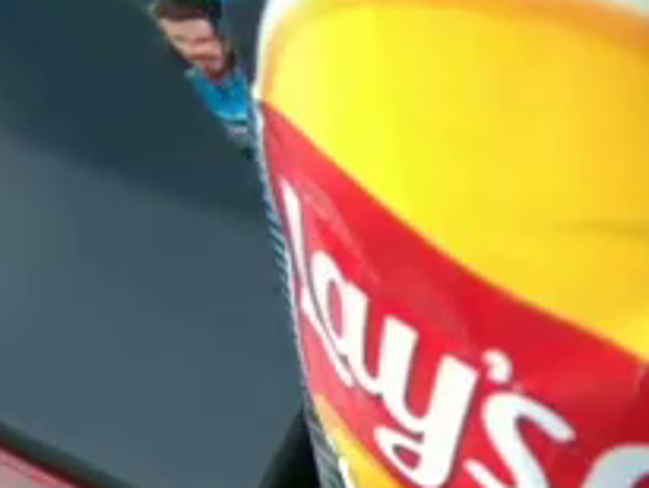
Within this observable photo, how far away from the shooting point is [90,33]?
548 millimetres

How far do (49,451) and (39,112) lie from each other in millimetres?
178

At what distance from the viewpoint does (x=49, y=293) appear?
1.542ft

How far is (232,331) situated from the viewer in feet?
1.395

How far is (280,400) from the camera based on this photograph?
0.400 metres

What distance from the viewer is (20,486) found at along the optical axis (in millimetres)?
433

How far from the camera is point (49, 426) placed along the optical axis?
43.1 centimetres

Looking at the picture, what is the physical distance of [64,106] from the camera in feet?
1.731

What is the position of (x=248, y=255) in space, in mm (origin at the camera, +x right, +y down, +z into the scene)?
(-29, 5, 443)

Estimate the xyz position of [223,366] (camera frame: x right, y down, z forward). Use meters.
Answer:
(-0.037, 0.048, 0.418)

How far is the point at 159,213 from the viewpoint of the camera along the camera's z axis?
47.2cm

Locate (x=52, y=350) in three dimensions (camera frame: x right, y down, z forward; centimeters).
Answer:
(-10.7, 4.4, 45.2)

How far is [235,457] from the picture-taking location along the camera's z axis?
0.393 meters
